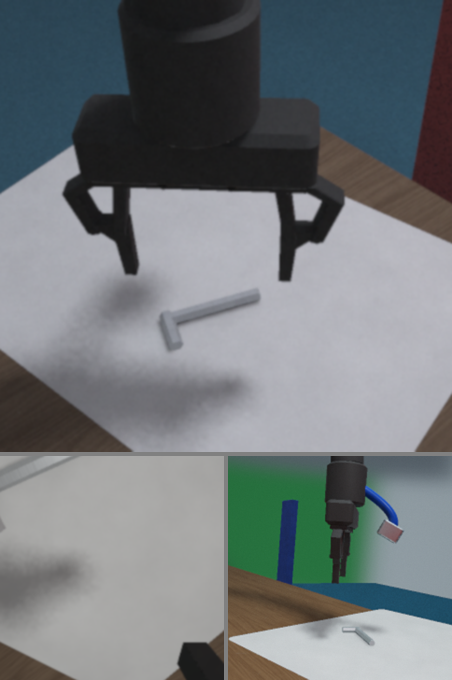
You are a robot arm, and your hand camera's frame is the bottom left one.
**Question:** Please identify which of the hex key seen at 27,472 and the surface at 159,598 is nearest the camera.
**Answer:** the hex key seen at 27,472

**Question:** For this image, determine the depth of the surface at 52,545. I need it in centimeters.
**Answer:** 16.4 cm

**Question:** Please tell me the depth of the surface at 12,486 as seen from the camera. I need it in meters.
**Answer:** 0.144 m

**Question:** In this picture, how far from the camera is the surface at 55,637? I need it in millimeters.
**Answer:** 196 mm

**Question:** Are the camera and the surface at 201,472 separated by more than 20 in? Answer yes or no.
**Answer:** no

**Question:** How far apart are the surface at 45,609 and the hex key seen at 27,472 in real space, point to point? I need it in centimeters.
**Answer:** 9.0 cm

